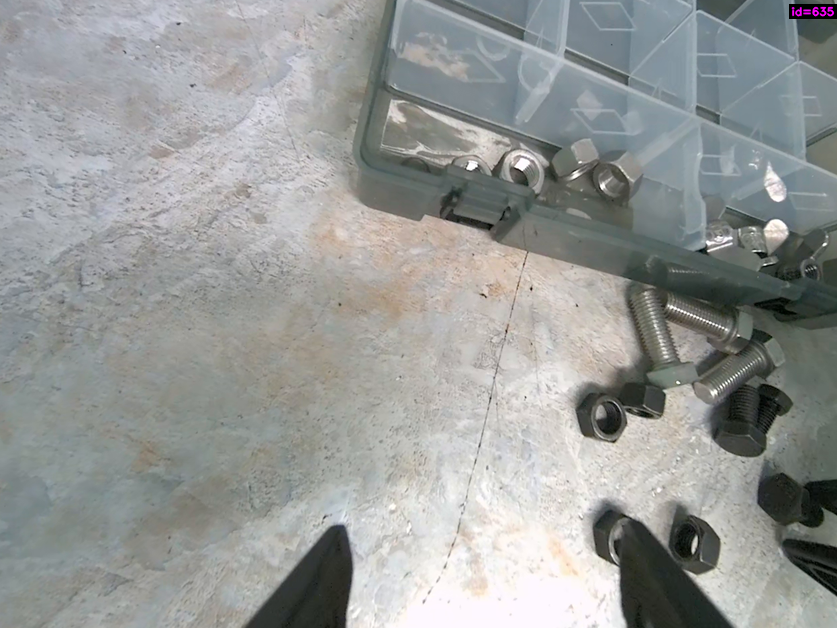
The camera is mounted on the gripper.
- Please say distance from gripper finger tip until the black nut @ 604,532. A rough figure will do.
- approximately 14 centimeters
